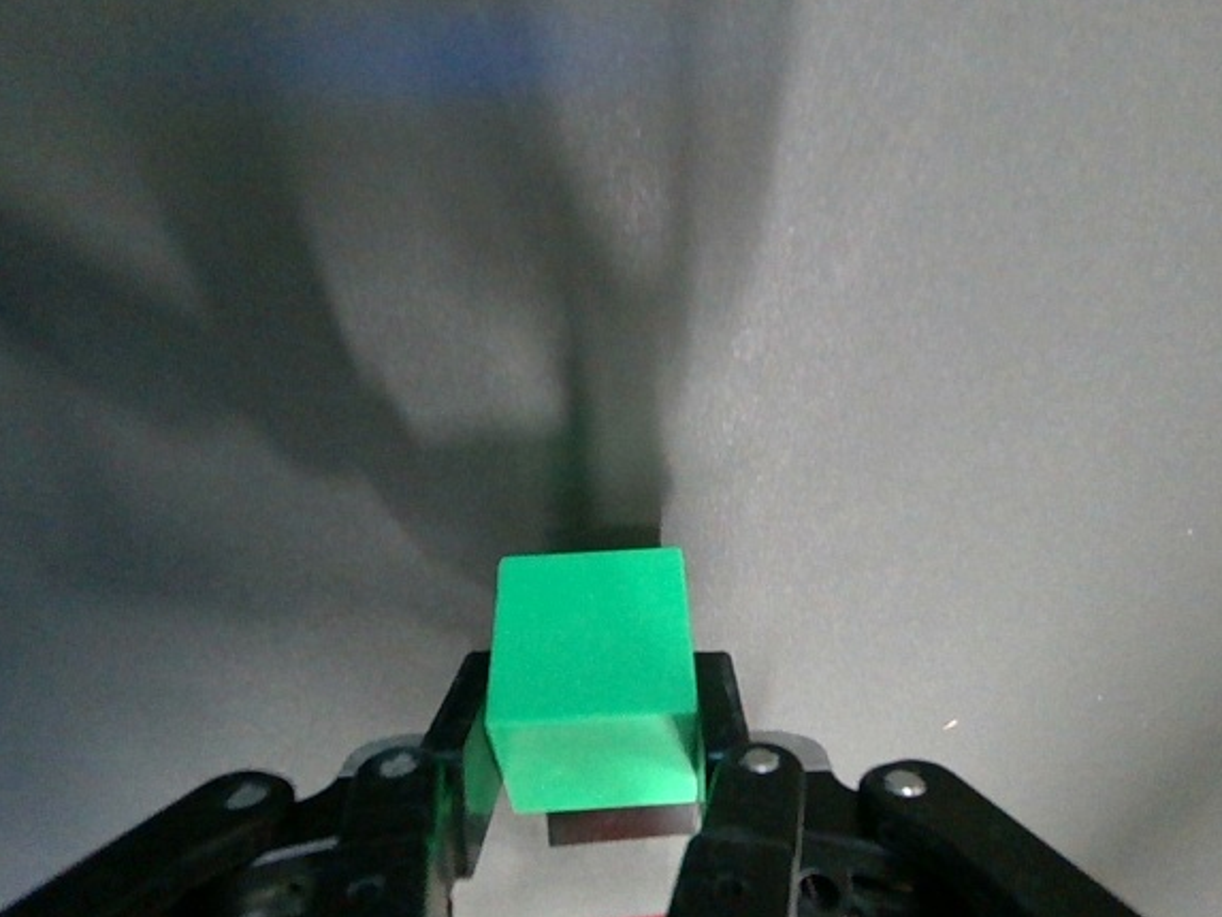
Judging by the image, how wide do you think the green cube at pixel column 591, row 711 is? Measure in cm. 3.3 cm
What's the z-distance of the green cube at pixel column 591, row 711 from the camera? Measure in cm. 12.7 cm
